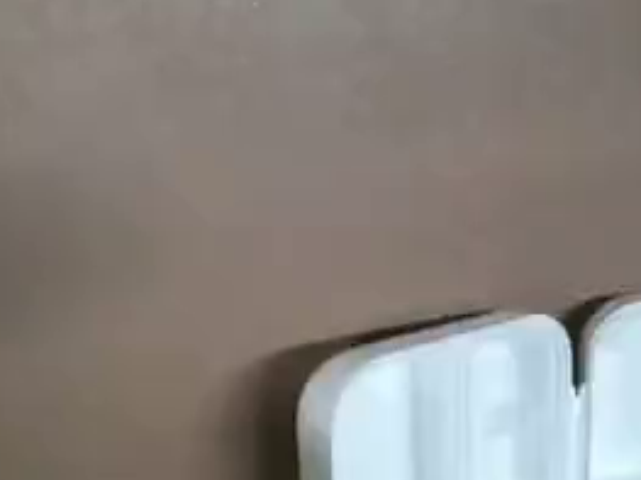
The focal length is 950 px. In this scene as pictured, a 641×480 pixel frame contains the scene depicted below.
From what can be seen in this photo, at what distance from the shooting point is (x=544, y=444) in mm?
225

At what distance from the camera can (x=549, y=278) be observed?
232mm

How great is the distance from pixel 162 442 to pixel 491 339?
77mm

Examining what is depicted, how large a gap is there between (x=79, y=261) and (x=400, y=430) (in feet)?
0.251

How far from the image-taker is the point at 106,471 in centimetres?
20.1

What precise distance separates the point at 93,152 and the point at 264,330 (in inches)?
2.03

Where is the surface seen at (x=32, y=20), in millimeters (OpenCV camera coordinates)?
(-54, -41, 187)

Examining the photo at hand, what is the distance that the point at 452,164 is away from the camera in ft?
0.720

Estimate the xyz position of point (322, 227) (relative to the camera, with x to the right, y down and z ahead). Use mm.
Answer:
(1, -2, 211)

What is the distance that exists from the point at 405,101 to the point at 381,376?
62 mm

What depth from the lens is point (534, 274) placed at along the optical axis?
0.755ft

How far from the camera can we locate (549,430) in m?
0.224

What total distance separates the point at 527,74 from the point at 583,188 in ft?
0.105

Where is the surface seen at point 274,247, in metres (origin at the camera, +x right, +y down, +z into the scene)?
(-0.010, 0.002, 0.208)

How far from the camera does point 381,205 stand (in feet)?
0.705

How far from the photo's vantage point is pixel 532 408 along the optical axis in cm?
22.2

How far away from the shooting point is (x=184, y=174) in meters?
0.200

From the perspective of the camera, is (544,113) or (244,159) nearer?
(244,159)

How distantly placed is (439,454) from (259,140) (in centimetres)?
8.0
